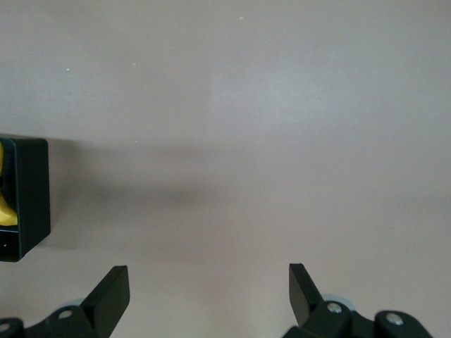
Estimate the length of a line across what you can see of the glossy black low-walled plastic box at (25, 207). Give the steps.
Actual span: about 22.8 cm
Endpoints: (25, 138), (25, 254)
Span in pixels = 254 - 138 = 116 px
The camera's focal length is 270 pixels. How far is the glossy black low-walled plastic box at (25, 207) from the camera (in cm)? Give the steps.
Distance = focal length * actual span / span in pixels = 270 * 22.8 / 116 = 53.1 cm
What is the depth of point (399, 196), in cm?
58.2
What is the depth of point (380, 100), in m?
0.55
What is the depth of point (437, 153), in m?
0.56
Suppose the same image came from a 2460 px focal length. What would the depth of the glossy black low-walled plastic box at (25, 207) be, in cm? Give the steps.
Distance = focal length * actual span / span in pixels = 2460 * 22.8 / 116 = 483.5 cm
